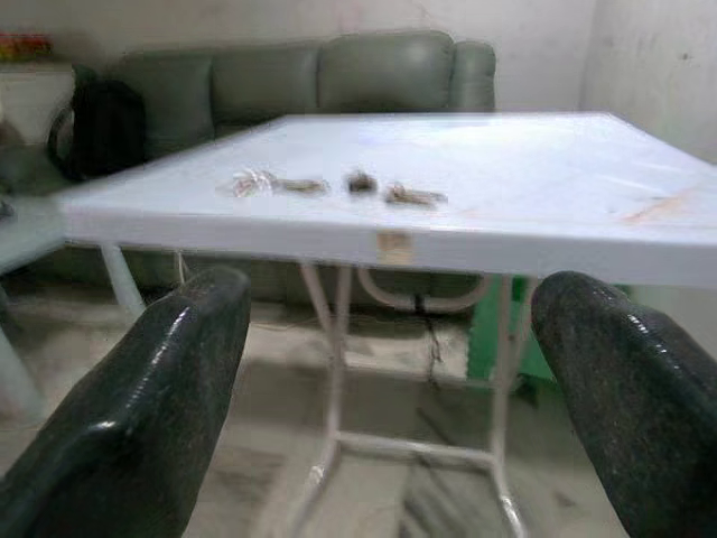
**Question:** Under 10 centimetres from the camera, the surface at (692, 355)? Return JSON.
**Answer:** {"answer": true}

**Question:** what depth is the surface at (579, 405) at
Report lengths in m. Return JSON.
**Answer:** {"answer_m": 0.084}

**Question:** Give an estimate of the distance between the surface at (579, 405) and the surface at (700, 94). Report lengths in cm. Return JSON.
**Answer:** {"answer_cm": 106.8}

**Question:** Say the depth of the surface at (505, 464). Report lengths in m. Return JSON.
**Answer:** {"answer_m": 1.003}

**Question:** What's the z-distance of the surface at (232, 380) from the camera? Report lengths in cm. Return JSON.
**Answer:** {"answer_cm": 9.0}

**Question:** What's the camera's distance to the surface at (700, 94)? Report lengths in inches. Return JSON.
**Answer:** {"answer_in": 34.6}

